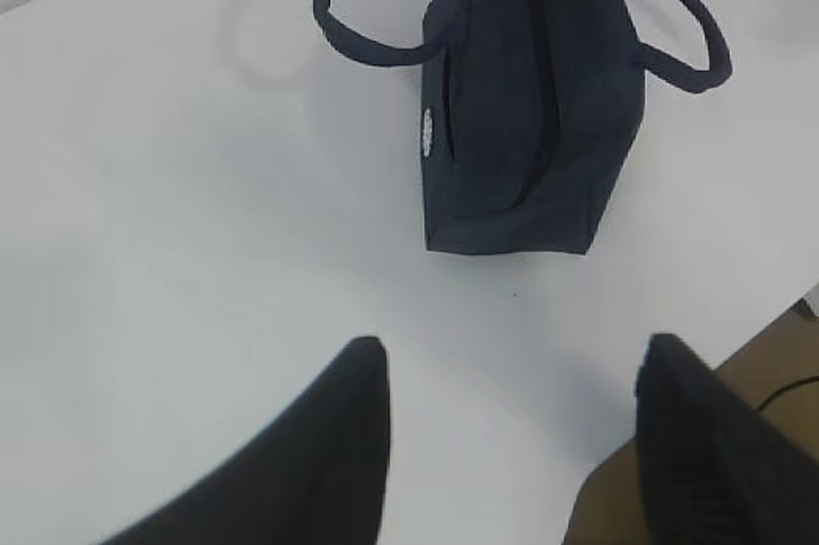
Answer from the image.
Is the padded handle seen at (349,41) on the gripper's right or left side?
Left.

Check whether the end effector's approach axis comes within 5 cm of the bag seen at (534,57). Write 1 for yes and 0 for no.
1

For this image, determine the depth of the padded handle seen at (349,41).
45 cm.

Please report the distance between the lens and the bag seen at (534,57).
45 cm.

